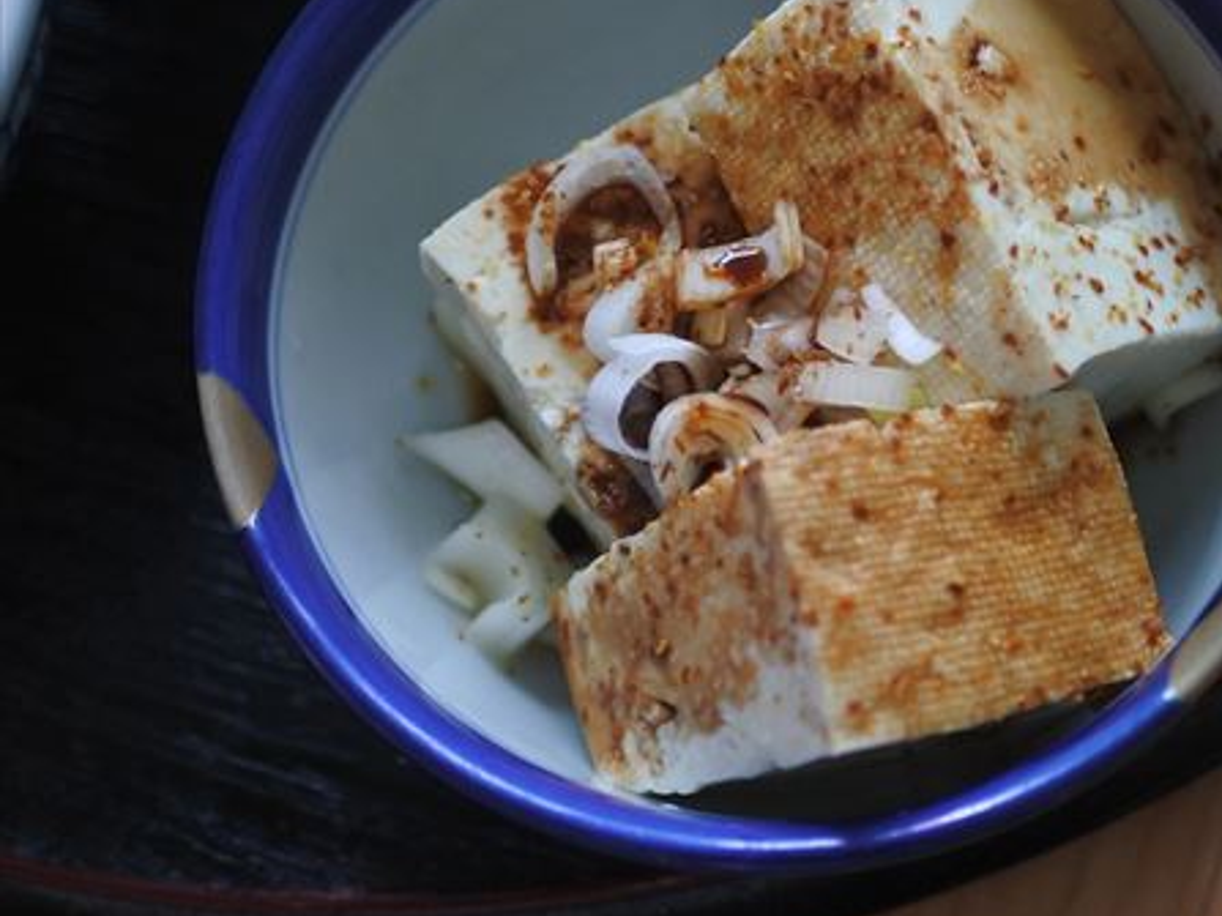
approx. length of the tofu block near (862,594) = 2.4 inches
